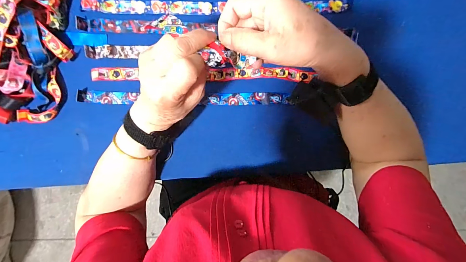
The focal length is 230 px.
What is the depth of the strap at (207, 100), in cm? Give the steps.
Edge pixels: (76, 96), (288, 100)
True span ≈ 36.3 cm
Apparent span = sqrt((288 - 76)^2 + (100 - 96)^2) = 212 px
Depth = focal length * true span / apparent span = 230 * 36.3 / 212 = 39.4 cm
